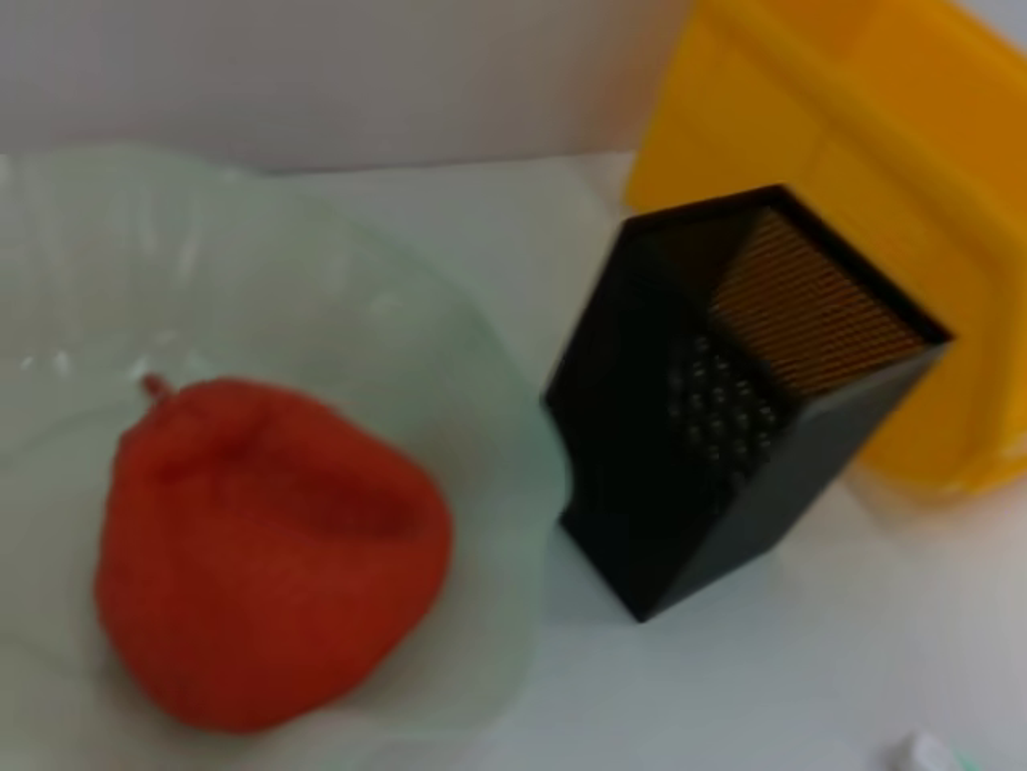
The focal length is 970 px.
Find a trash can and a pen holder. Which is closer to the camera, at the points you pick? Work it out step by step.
Trash can: at (867, 191), depth: about 34.5 cm
Pen holder: at (722, 420), depth: about 25.2 cm
Comparison: 25.2 < 34.5
Closer: pen holder
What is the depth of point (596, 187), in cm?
46.7
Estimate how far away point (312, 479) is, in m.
0.244
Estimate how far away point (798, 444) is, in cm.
25.2
